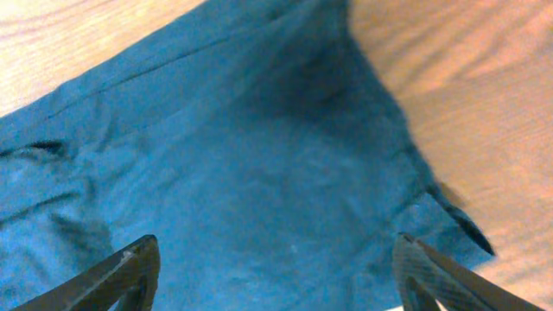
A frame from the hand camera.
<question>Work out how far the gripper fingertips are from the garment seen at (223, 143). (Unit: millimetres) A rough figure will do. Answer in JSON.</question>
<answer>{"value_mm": 175}</answer>
